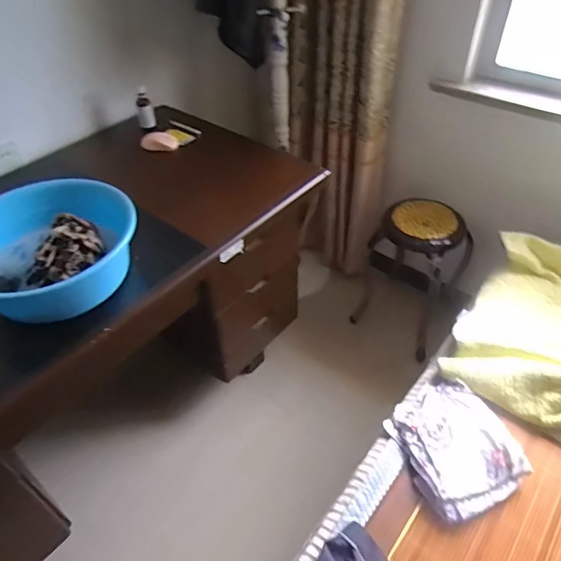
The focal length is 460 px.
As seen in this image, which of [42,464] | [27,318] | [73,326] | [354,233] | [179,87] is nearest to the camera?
[27,318]

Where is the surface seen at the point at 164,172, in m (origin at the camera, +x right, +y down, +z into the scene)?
(-0.337, -0.313, 1.337)

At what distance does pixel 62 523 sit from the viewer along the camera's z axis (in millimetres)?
1168

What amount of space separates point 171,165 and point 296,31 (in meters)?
0.616

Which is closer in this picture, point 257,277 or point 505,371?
point 505,371

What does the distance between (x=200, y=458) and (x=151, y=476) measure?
0.167m

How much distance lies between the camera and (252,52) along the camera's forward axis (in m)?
1.401

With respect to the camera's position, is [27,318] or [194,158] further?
[194,158]

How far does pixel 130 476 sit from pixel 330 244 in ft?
3.869

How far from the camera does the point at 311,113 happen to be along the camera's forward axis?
1.711 m

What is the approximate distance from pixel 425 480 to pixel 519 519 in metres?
0.183

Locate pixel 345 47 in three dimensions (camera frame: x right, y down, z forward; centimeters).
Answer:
(20.4, -73.1, 144.3)

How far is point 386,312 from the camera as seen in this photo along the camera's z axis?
1754 mm

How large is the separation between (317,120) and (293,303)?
2.201 feet

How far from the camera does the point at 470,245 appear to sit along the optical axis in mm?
1681

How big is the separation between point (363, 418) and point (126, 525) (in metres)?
0.857

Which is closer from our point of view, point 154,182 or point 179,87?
point 154,182

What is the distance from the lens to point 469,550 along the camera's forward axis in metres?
0.832

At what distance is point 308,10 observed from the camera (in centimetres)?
144.2

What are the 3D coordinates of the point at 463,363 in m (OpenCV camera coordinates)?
(0.425, 0.194, 1.069)

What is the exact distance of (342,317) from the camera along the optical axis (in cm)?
187.8

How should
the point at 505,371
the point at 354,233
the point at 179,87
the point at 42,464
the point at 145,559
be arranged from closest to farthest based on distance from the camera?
1. the point at 505,371
2. the point at 42,464
3. the point at 145,559
4. the point at 179,87
5. the point at 354,233

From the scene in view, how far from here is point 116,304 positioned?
3.135ft
